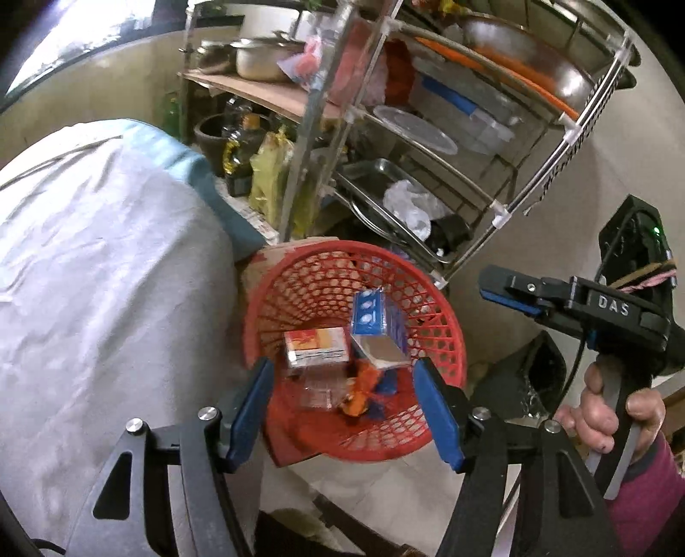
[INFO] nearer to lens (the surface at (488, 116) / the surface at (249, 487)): surface at (249, 487)
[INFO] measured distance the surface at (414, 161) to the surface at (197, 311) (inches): 32.2
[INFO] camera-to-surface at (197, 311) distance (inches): 6.3
